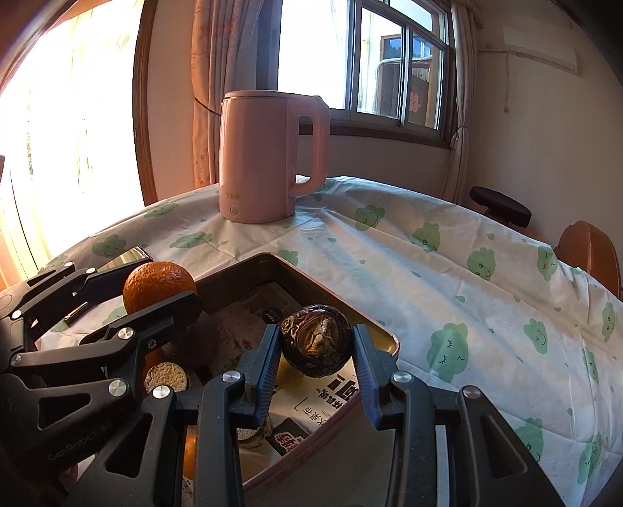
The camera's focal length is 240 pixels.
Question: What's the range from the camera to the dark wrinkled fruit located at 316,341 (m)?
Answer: 0.104 meters

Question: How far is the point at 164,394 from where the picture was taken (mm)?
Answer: 62 millimeters

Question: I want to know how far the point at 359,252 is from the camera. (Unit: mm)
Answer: 309 millimeters

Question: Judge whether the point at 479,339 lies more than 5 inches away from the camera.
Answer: yes

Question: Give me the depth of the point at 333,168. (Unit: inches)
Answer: 50.5 inches

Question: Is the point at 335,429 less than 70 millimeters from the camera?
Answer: no

